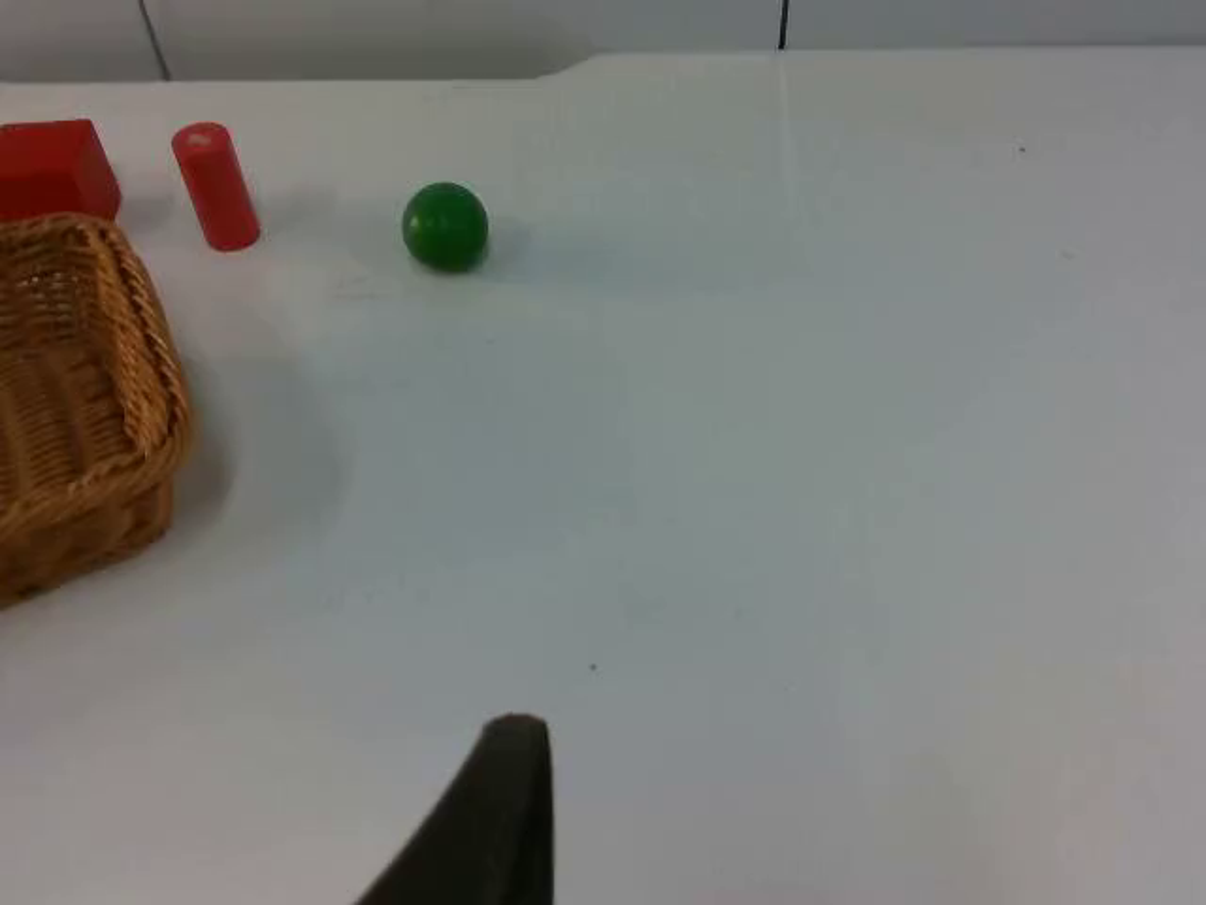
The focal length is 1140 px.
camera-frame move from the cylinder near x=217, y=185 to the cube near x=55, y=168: 7 centimeters to the left, 0 centimeters up and 2 centimeters back
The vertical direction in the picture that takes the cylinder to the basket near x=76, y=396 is down.
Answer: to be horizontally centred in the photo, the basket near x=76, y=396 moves right.
